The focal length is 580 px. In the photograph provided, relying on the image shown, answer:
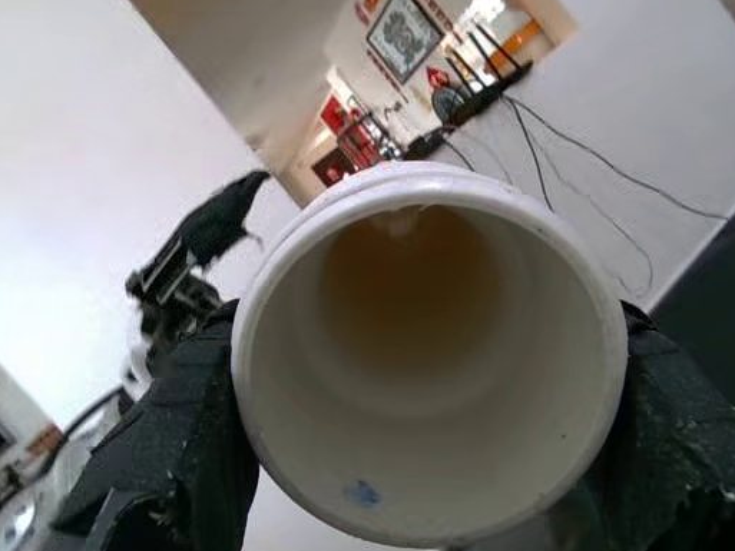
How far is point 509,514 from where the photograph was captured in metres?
0.078

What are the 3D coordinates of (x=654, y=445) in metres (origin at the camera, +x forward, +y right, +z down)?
(0.066, 0.032, 0.019)

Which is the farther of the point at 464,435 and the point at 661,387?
the point at 464,435

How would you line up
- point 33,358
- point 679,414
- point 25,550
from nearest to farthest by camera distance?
1. point 679,414
2. point 25,550
3. point 33,358

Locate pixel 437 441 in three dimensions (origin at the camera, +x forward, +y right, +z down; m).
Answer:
(0.096, 0.012, 0.027)

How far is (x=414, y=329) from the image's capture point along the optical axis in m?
0.120

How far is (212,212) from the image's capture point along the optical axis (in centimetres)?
25.6

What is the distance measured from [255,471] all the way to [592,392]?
4.7cm

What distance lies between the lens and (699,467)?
0.062m

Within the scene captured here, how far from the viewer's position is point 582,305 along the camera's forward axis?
75 mm

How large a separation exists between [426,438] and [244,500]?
0.033m

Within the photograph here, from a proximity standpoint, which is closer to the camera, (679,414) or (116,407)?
(679,414)

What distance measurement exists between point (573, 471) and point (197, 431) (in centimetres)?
4.7

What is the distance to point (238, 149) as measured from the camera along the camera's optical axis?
1.187 metres

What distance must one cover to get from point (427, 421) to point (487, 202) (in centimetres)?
4.9

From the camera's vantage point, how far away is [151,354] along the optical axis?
0.895ft

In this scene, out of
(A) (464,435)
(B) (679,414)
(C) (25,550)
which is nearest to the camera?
(B) (679,414)

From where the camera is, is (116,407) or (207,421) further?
(116,407)

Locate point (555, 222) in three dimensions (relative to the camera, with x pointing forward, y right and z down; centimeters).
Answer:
(6.8, 2.2, -0.6)

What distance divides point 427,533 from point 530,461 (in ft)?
0.057

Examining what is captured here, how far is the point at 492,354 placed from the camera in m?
0.107

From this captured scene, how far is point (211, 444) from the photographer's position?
0.219 feet
